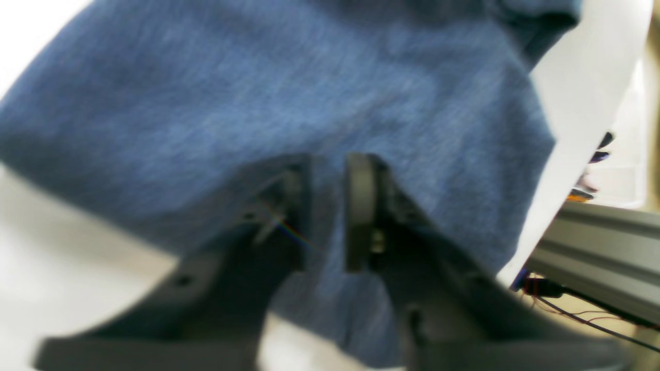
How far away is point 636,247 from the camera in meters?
0.18

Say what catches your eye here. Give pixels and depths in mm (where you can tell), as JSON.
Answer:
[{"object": "t-shirt", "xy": [258, 93]}, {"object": "aluminium rail", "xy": [603, 252], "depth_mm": 195}]

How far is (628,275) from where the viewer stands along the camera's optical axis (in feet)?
0.59

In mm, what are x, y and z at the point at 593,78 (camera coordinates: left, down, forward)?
(-175, -74, 186)

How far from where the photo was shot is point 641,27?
7.68 inches

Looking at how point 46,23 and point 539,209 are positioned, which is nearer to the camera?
point 46,23

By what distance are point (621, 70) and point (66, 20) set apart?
0.32 meters

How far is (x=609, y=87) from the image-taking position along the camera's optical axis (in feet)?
0.63

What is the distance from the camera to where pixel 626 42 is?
192 millimetres

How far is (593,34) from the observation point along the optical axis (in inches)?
7.23

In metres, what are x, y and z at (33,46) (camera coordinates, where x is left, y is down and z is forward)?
(0.126, -0.059, 0.113)

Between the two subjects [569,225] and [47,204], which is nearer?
[47,204]

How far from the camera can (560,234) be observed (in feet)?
0.73

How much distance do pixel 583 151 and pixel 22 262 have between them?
0.32 metres

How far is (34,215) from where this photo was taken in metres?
0.12

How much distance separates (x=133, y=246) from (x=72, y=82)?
70 mm

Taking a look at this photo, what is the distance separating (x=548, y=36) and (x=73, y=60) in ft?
0.79
